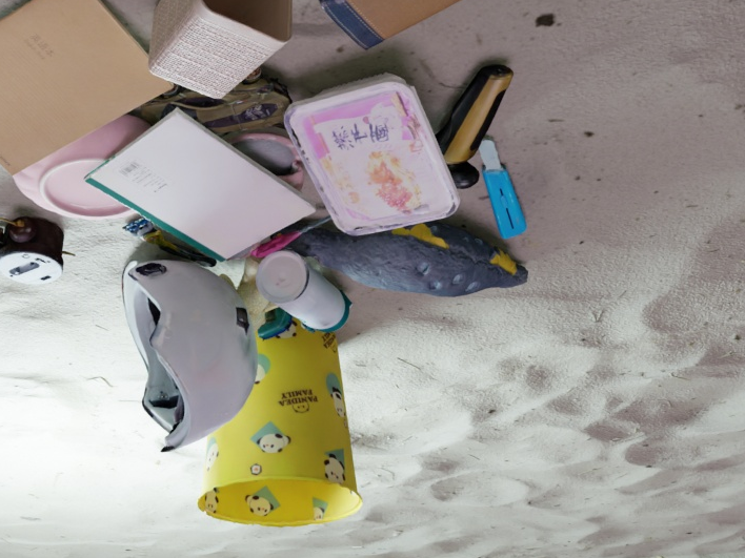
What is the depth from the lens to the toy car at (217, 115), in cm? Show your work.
Opposite edges: (133, 113), (290, 95)
True span across the line of sight: about 16.1 cm
Span in pixels = sqrt((290 - 133)^2 + (113 - 95)^2) = 158 px
Focal length: about 970 px
Depth = focal length * true span / span in pixels = 970 * 16.1 / 158 = 98.8 cm
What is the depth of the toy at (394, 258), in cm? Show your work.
Opposite edges: (294, 251), (508, 253)
True span across the line of sight: about 26.4 cm
Span in pixels = sqrt((508 - 294)^2 + (253 - 251)^2) = 214 px
Depth = focal length * true span / span in pixels = 970 * 26.4 / 214 = 119.7 cm
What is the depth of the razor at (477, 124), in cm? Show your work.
Opposite edges: (499, 63), (457, 188)
True span across the line of sight: about 13.5 cm
Span in pixels = sqrt((499 - 457)^2 + (188 - 63)^2) = 132 px
Depth = focal length * true span / span in pixels = 970 * 13.5 / 132 = 99.2 cm
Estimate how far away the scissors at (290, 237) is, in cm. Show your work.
Opposite edges: (250, 256), (331, 218)
True span across the line of sight: about 10.5 cm
Span in pixels = sqrt((331 - 250)^2 + (256 - 218)^2) = 89 px
Depth = focal length * true span / span in pixels = 970 * 10.5 / 89 = 114.4 cm
